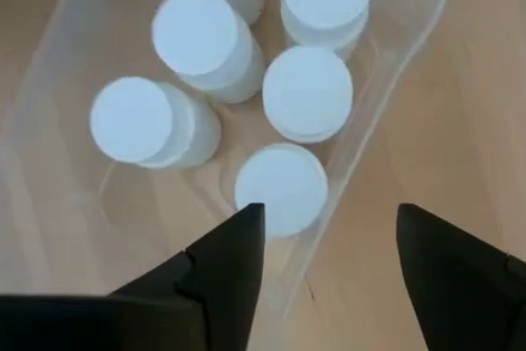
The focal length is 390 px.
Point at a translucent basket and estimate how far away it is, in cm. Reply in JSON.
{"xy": [74, 222], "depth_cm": 23.4}
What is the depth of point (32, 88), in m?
0.24
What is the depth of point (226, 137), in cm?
22.8
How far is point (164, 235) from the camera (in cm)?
23.0
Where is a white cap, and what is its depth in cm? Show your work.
Pixel: (282, 181)
Edge pixels: (251, 156), (313, 221)
Apparent size = √((313 - 251)² + (221 - 156)²) = 90 px
Physical size ≈ 3.6 cm
Distance = focal length × physical size / apparent size = 390 × 3.6 / 90 = 15.6 cm
